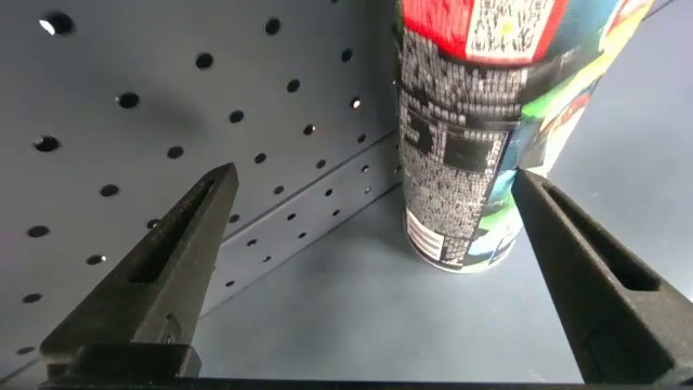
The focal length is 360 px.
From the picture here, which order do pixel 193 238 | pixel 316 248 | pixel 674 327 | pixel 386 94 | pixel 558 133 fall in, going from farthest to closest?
1. pixel 316 248
2. pixel 386 94
3. pixel 558 133
4. pixel 193 238
5. pixel 674 327

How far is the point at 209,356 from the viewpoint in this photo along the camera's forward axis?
0.199 m

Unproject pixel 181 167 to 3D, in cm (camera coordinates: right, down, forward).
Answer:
(-6.1, -1.2, 13.0)

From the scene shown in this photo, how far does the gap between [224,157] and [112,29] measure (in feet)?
0.190

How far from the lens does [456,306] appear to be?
8.00 inches

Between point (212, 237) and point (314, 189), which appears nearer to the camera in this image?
point (212, 237)

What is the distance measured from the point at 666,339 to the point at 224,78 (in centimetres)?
13.1

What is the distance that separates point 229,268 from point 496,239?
0.455ft

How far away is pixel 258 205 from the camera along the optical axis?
171 mm

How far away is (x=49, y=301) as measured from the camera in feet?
0.441

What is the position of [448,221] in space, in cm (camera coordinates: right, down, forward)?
(4.6, 1.0, 15.9)

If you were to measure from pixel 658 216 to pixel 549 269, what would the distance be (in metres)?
0.181

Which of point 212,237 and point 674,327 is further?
point 212,237

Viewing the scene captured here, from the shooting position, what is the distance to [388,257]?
8.71 inches

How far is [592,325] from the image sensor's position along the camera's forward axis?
84 mm

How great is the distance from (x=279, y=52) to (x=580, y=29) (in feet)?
0.291

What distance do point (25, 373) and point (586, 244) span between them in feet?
0.722

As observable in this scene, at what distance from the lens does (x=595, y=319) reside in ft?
0.274

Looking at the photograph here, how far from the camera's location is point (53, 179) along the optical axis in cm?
10.5

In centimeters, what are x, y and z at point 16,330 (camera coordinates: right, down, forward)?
(-12.6, 5.0, 13.4)

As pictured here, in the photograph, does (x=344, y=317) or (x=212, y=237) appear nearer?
(x=212, y=237)

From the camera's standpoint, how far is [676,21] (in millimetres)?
309

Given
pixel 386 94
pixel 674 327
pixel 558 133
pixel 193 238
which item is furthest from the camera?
pixel 386 94
